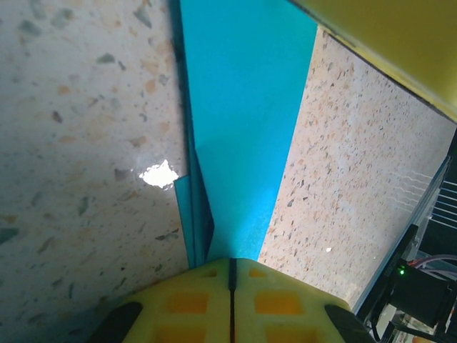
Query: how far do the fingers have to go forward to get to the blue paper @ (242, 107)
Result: The blue paper @ (242, 107) is 0.5 cm ahead.
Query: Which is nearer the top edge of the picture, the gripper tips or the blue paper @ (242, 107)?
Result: The blue paper @ (242, 107) is closer to the top edge than the gripper tips.
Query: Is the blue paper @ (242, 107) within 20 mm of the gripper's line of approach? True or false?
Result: False
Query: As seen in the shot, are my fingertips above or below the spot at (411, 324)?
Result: In the shot, the fingertips are above the spot at (411, 324).
